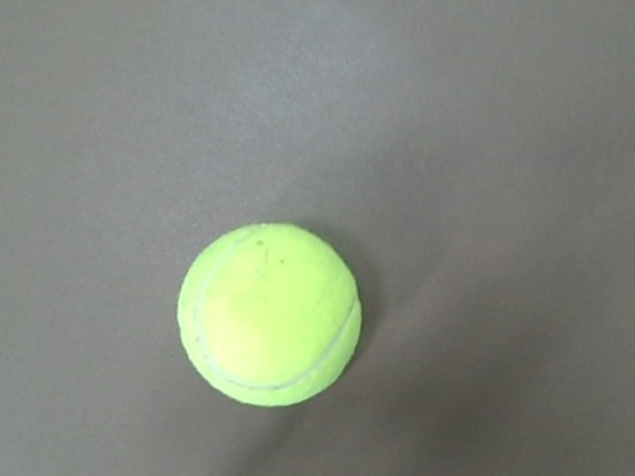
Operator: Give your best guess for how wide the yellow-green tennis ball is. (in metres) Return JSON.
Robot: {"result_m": 0.065}
